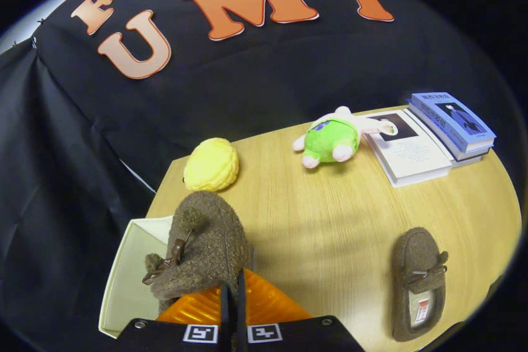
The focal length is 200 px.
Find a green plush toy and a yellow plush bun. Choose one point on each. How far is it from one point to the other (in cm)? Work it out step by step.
Green plush toy: at (329, 142), depth ≈ 37.5 cm
Yellow plush bun: at (213, 163), depth ≈ 50.0 cm
Offset across the image ≈ 24.8 cm
Depth offset = 50.0 − 37.5 = 12.5 cm
Straight-line distance = √(offset across the image² + depth offset²) = √(24.8² + 12.5²) = 27.8 cm
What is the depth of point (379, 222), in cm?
30.4
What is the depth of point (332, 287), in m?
0.27
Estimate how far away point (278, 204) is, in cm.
44.3
